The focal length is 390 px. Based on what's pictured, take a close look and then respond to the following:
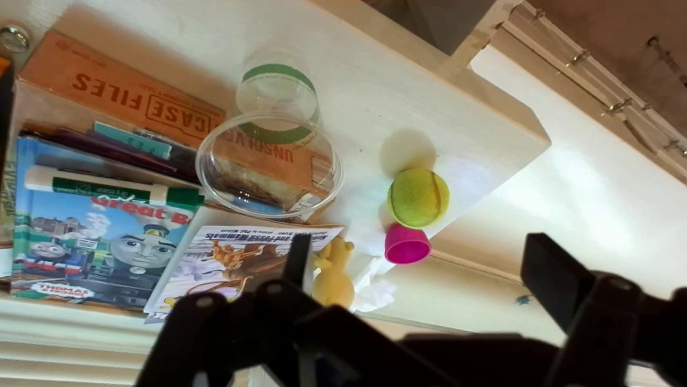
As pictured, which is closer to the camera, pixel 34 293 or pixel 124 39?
pixel 124 39

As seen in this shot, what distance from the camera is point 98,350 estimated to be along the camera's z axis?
19.77 inches

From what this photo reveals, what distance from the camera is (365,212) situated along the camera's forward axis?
475 millimetres

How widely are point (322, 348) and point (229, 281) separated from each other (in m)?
0.38

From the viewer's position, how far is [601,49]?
1617mm

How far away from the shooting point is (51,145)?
278mm

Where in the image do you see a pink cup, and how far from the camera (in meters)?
(408, 244), 0.494 meters

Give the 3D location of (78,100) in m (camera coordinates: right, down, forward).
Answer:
(-0.179, -0.064, 0.263)

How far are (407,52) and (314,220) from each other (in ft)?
0.58

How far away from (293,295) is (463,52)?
1.339 ft

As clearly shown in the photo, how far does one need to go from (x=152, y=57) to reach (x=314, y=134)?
0.14 m

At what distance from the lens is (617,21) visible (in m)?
1.54

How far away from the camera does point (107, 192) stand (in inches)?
11.88

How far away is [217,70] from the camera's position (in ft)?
1.02

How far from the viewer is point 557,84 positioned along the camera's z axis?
661 mm

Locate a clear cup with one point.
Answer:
[276, 133]

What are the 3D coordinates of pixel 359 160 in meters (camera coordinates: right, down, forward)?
(0.014, -0.037, 0.407)

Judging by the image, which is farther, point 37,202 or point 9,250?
point 9,250

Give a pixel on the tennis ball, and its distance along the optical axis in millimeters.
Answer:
[418,198], 383 millimeters

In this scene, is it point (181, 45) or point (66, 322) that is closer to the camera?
point (181, 45)
